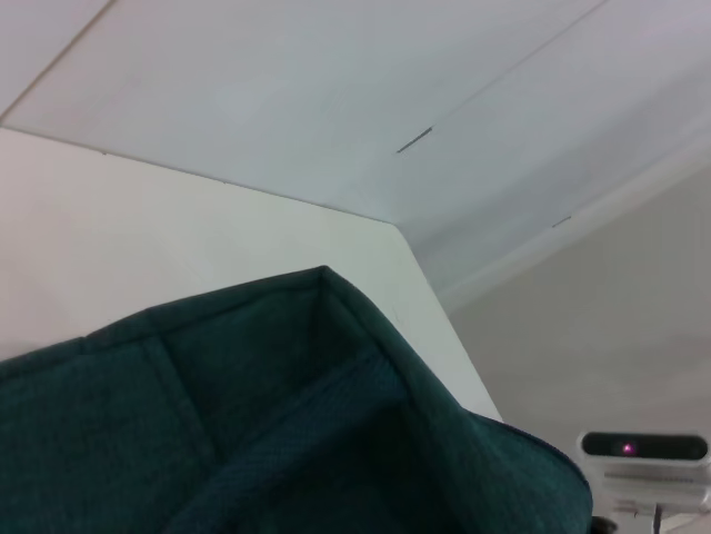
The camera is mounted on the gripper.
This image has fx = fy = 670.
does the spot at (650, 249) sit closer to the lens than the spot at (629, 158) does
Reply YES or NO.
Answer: NO
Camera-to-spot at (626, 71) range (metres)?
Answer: approximately 0.73 m
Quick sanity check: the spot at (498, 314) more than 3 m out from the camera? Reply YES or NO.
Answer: NO
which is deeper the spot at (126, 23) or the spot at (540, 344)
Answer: the spot at (540, 344)
